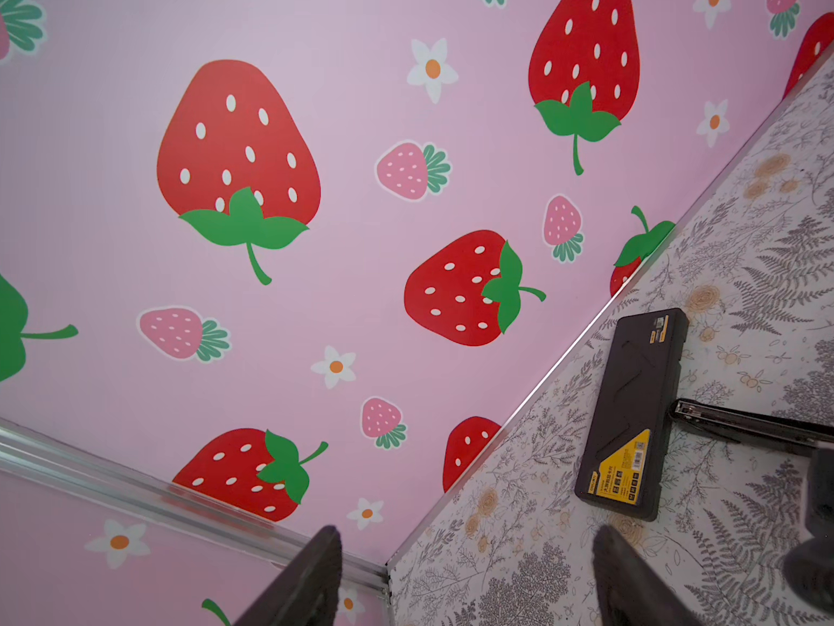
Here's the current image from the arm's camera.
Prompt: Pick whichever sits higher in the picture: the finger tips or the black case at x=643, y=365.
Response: the black case at x=643, y=365

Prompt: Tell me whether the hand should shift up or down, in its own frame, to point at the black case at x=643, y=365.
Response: down

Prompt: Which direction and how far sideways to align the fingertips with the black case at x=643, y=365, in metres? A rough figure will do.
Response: 0.23 metres to the right

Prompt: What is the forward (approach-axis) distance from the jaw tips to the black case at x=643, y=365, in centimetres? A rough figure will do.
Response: 33 centimetres

